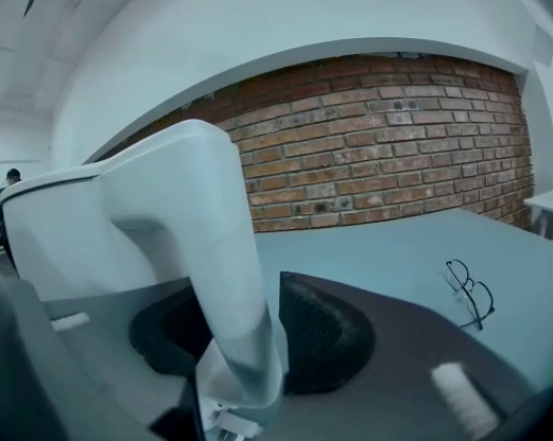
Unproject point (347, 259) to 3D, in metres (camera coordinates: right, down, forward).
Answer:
(0.181, 0.101, 0.401)

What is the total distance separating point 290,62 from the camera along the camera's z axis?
437 millimetres

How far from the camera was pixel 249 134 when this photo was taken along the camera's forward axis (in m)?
0.61

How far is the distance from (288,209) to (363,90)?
578mm

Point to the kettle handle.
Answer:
[229, 248]

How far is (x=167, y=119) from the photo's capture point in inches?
25.52

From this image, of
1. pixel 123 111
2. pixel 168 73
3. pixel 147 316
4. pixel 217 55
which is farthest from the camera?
pixel 123 111

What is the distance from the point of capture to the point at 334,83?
1.609ft

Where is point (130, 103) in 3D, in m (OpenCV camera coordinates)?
(-0.814, -0.637, 0.524)

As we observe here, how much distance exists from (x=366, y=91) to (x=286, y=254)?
68.7cm

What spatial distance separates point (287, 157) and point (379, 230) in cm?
43.8

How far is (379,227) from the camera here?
55.2 centimetres

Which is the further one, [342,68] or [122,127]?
[122,127]

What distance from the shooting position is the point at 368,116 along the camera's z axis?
508 millimetres

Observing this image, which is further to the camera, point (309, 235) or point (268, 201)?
point (268, 201)

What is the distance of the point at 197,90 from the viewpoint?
496 mm

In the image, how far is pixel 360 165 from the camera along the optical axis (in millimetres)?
568

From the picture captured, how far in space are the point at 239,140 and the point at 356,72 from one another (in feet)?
1.89
